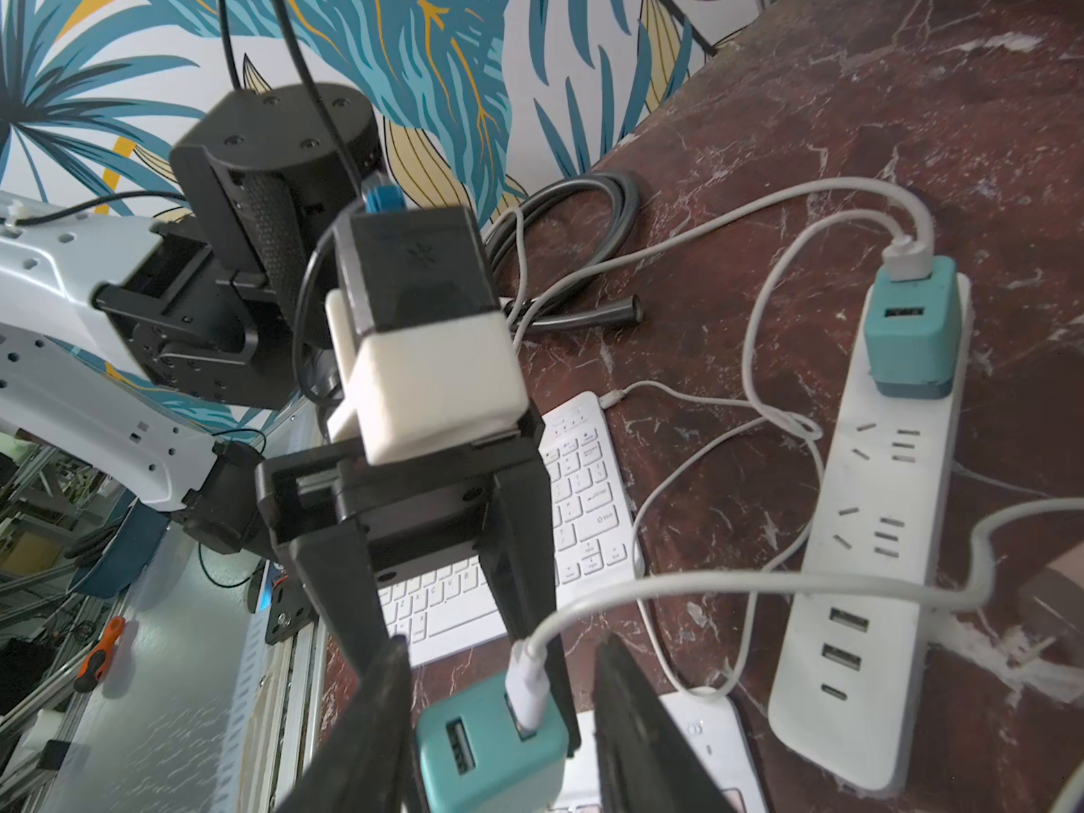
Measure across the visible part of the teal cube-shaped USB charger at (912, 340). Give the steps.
Physical size ≈ 5.0 cm
Edge pixels: (912, 280), (912, 397)
Apparent size = 397 - 280 = 117 px
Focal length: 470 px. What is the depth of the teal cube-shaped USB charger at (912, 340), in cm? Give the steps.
Depth = focal length × physical size / apparent size = 470 × 5.0 / 117 = 20.1 cm
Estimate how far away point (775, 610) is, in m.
0.228
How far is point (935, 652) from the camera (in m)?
0.187
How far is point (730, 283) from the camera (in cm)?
35.4
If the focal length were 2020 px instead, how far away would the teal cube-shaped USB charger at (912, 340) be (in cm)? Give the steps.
Depth = focal length × physical size / apparent size = 2020 × 5.0 / 117 = 86.3 cm
